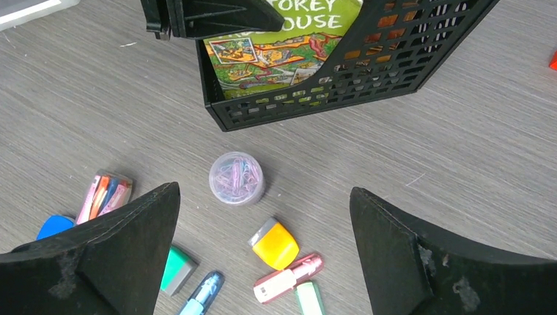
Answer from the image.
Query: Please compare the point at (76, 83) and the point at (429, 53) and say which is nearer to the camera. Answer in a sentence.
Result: I'd say the point at (429, 53).
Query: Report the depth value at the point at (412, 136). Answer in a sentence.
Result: It's about 40.3 centimeters away.
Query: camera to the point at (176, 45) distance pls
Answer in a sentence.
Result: I'd say 44.9 centimeters.
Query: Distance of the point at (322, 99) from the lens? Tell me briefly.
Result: Somewhere near 37.8 centimeters.
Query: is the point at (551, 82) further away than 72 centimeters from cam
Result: no
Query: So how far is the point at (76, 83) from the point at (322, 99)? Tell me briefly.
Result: Approximately 35.2 centimeters.
